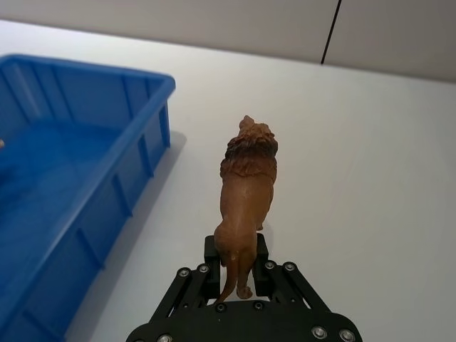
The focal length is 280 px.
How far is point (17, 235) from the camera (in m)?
0.216
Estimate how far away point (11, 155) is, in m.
0.272
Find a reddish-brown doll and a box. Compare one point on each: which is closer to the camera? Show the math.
Reddish-brown doll: at (246, 189), depth ≈ 15.5 cm
Box: at (71, 164), depth ≈ 27.0 cm
Compare the depths: 15.5 < 27.0
Closer to the camera: reddish-brown doll
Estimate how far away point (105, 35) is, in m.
0.511
